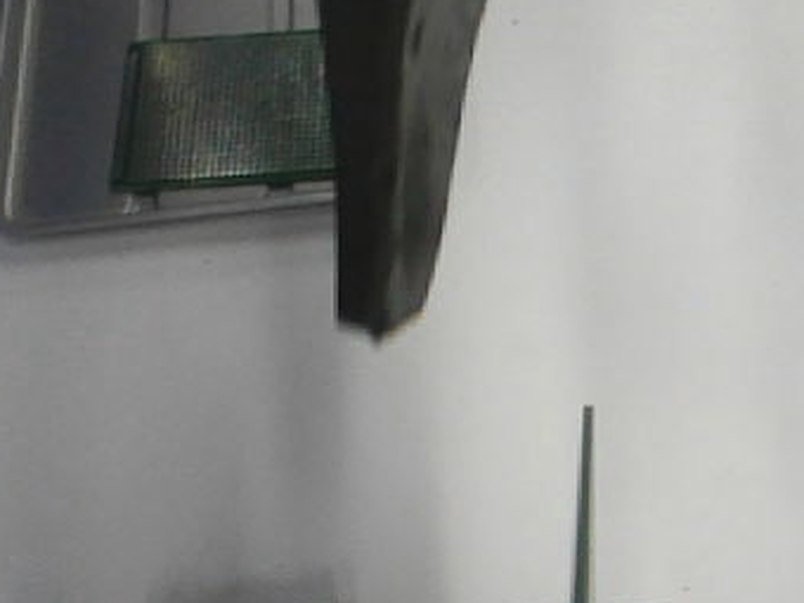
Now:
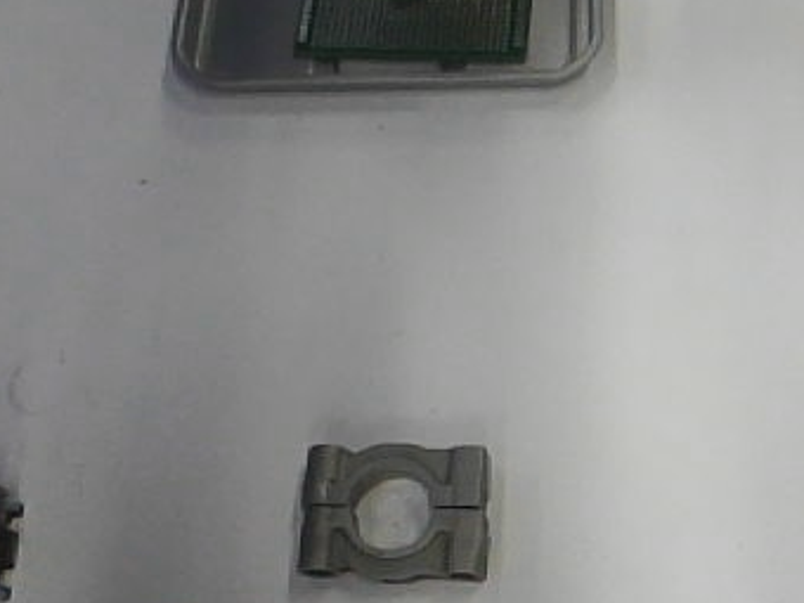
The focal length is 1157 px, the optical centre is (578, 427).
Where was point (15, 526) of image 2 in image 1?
out of view
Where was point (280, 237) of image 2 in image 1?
[105, 394]
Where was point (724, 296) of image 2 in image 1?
[580, 412]
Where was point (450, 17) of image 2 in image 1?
[272, 138]
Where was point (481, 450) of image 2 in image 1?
out of view
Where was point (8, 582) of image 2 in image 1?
out of view
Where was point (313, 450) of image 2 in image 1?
out of view
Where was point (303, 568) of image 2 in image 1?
out of view
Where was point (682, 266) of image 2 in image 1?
[533, 383]
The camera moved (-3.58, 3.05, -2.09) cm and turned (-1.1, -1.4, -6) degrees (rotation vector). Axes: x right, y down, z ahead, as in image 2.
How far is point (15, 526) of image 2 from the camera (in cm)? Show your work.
In image 1: out of view, so can't triangulate
Depth ~ 34.4 cm
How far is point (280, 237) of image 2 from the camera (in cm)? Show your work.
In image 1: (105, 394)
Lens distortion: small
Without the rotation = (105, 394) rotated by (1.1, 1.4, 6) degrees = (144, 325)
Parallax in x = 144 - 280 = -136 px
Pixels from centre = 144 - 578 = -434 px
Depth = (focal length * move right - pixels from centre * move ahead) / parallax = (1157 * (-3.58) - (-434) * (-2.09)) / (-136) = (-4142.06 - 907.06) / (-136) = -5049.12 / (-136) = 37.1 cm
